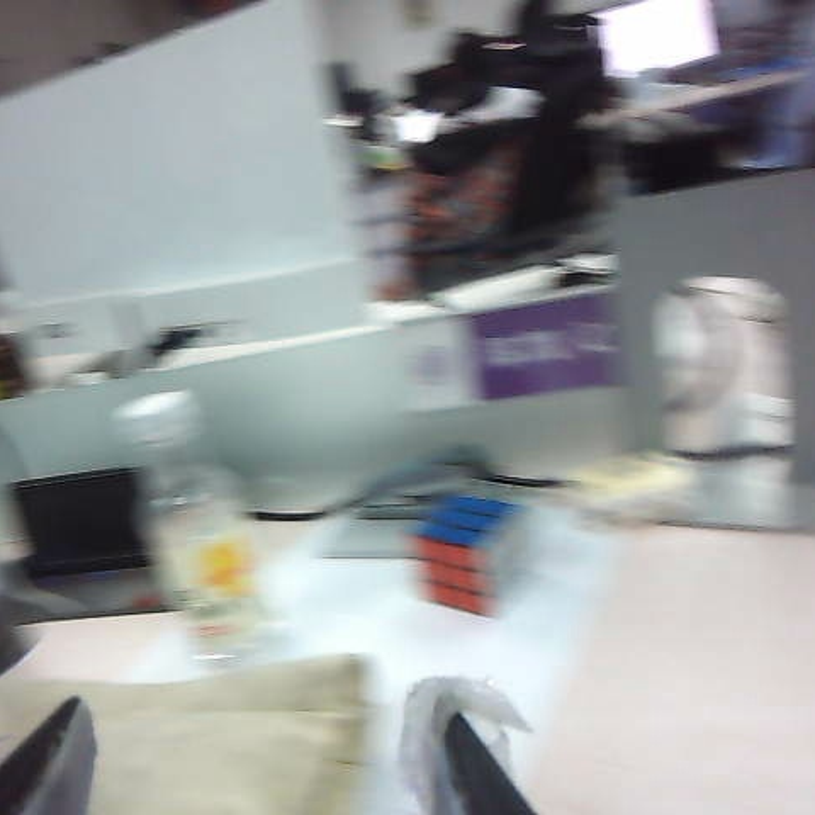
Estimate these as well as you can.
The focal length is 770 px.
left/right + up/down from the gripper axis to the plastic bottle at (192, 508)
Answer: 3.6 in to the left, then 9.7 in down
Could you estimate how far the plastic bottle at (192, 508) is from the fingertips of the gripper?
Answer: 17.0 in
